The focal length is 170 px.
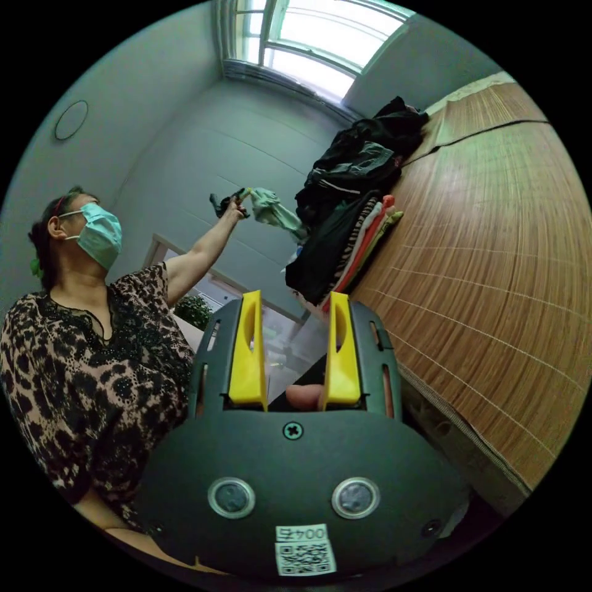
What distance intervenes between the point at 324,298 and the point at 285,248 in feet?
5.115

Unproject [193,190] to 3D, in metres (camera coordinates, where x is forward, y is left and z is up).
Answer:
(1.564, 1.209, 1.286)

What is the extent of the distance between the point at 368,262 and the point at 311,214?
0.626 meters

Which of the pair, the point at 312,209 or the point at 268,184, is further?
the point at 268,184

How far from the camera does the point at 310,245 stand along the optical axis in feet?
2.056

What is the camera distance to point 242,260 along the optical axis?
1879 mm

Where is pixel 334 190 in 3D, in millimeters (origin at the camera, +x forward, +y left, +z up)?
(758, -195, 552)

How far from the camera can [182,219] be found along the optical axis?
1636 millimetres

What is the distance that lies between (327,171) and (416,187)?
1.785 feet

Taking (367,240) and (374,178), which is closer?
(367,240)

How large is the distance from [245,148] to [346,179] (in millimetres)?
1731

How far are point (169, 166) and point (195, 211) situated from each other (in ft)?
2.647

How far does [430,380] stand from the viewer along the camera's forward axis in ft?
0.565

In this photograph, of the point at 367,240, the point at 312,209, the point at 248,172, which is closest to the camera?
the point at 367,240

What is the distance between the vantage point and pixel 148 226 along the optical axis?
1563 mm

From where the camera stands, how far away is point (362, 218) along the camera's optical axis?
1.428ft

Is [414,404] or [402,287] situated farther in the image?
[402,287]

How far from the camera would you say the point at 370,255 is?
0.481 m

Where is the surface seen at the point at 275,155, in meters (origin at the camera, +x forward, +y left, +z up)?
(1.604, 0.239, 1.700)

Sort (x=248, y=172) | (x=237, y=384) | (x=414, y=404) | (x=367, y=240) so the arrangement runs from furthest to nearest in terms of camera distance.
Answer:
(x=248, y=172), (x=367, y=240), (x=414, y=404), (x=237, y=384)

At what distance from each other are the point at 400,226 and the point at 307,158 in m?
1.948

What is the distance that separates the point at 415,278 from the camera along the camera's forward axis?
28.8 cm

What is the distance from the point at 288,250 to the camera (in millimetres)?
1930
